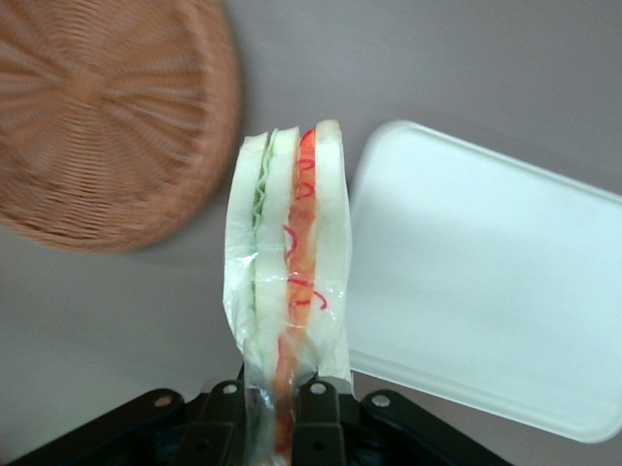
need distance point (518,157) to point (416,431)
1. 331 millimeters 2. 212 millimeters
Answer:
1.
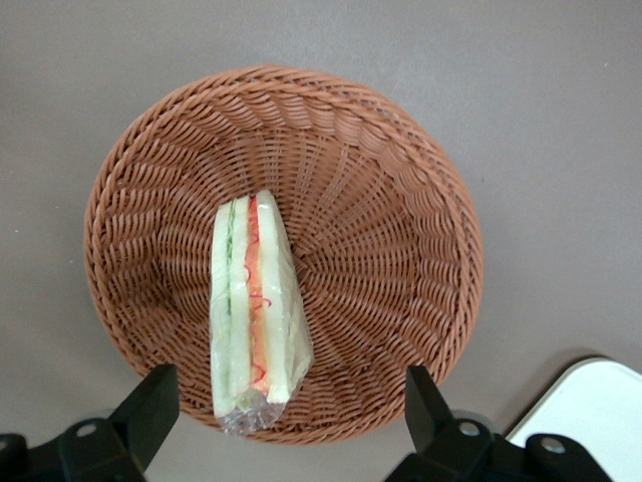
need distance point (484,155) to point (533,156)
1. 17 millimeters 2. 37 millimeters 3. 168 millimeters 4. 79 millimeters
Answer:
2.
